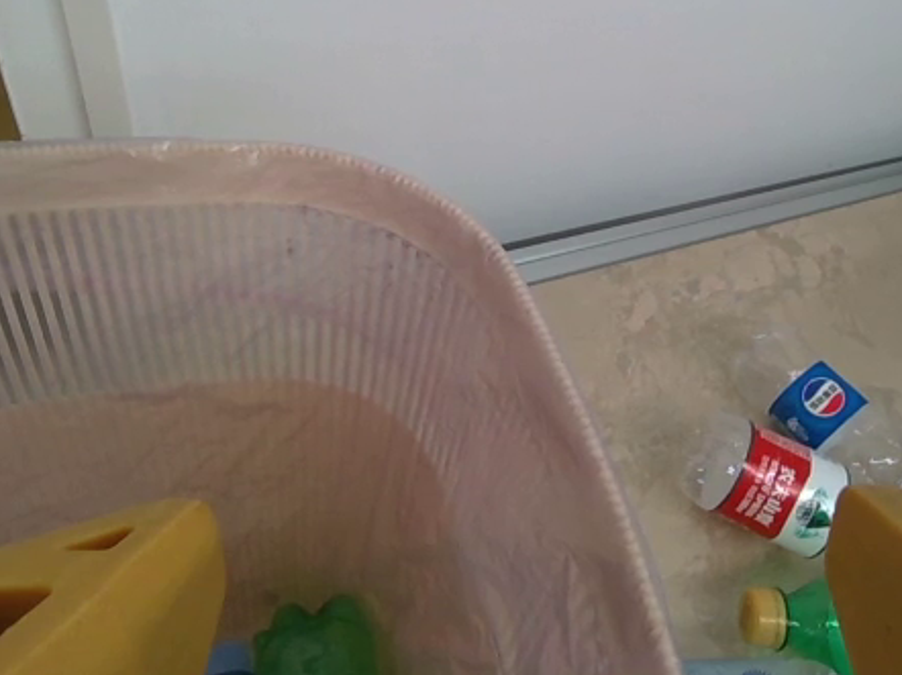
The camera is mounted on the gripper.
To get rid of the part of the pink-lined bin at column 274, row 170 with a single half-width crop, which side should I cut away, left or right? Left.
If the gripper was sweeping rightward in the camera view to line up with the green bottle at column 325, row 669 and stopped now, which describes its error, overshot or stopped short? Overshot.
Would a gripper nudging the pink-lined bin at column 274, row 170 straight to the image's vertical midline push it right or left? Right.
